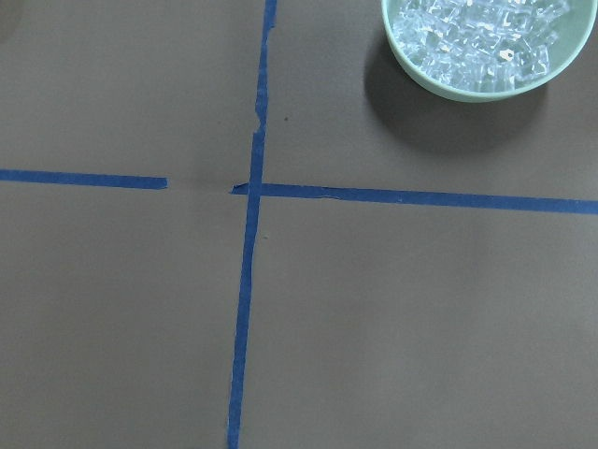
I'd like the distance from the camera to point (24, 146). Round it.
Roughly 36 centimetres.
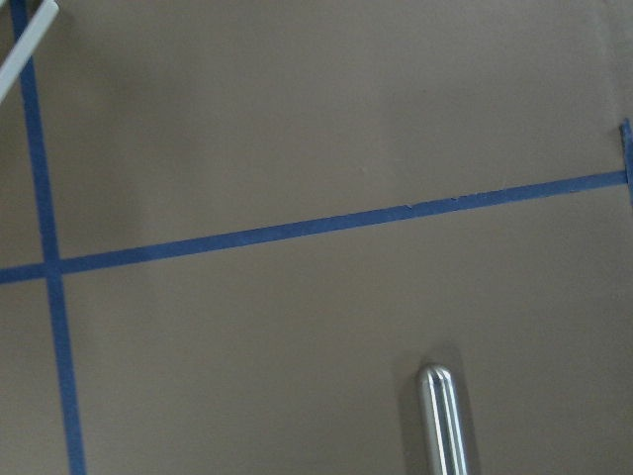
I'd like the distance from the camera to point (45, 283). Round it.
Roughly 28 centimetres.
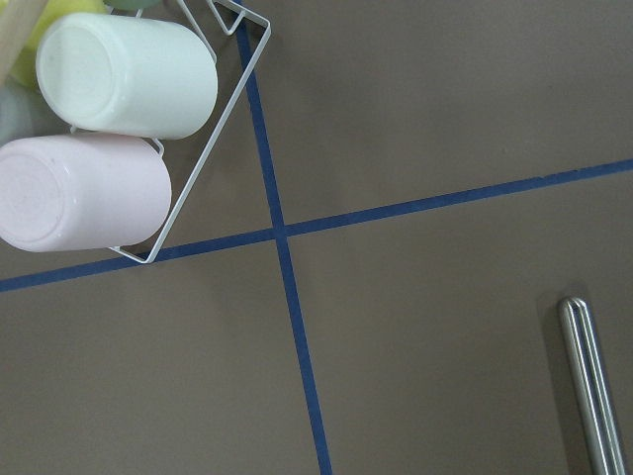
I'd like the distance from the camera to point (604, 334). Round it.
Roughly 40 centimetres.
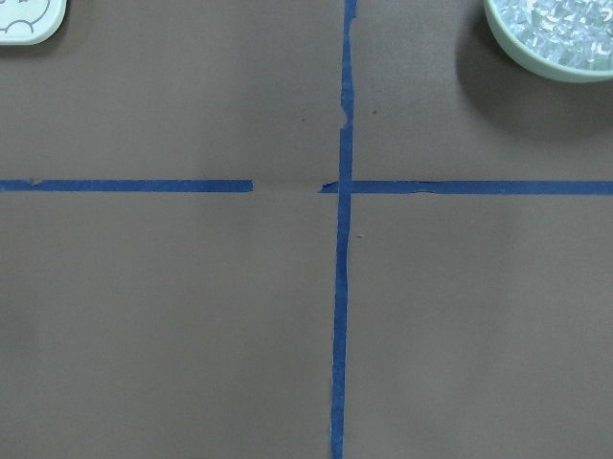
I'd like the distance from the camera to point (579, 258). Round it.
Roughly 31 centimetres.
